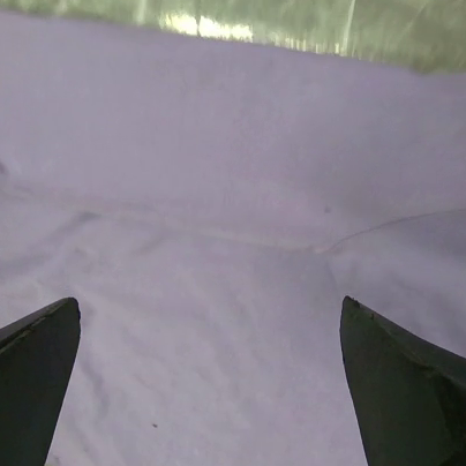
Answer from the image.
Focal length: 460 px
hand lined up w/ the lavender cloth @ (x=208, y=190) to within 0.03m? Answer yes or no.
no
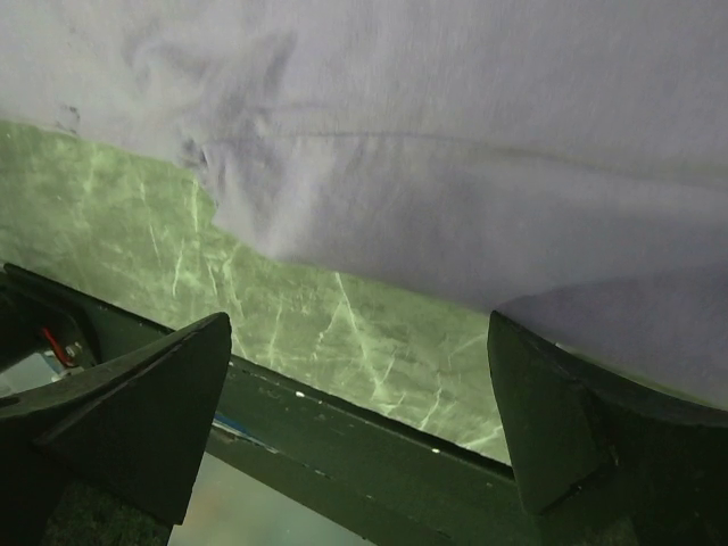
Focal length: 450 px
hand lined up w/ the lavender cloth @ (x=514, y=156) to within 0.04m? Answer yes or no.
no
